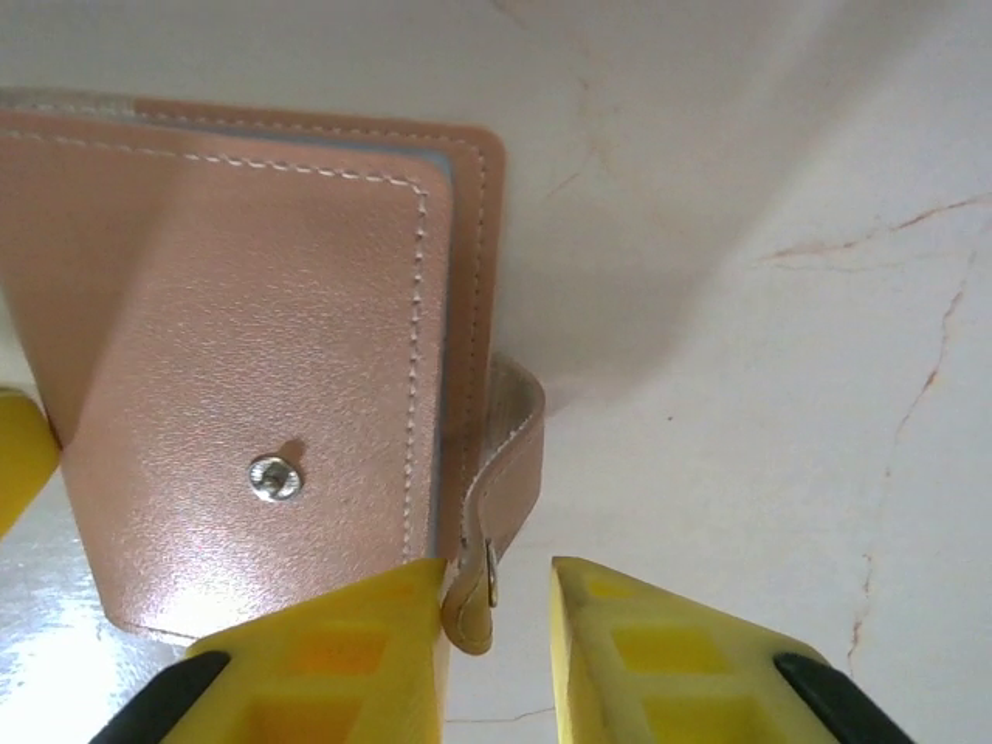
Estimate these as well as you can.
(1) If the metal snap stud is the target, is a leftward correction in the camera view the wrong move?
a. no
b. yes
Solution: a
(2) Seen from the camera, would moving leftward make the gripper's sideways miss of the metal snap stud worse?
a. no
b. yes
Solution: a
